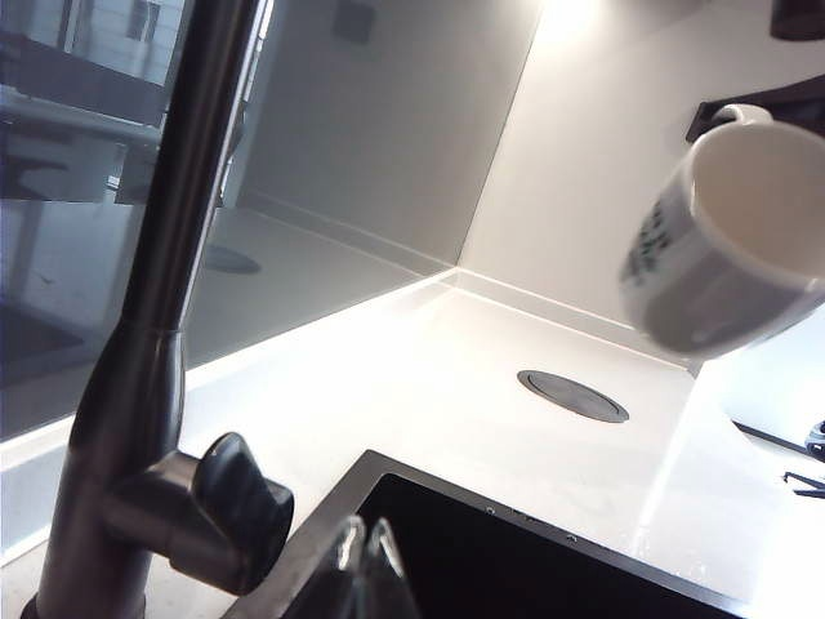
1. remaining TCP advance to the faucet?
10 cm
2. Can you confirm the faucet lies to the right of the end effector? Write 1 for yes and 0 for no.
0
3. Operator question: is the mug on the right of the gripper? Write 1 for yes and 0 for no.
1
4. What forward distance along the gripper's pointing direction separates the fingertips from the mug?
17 cm
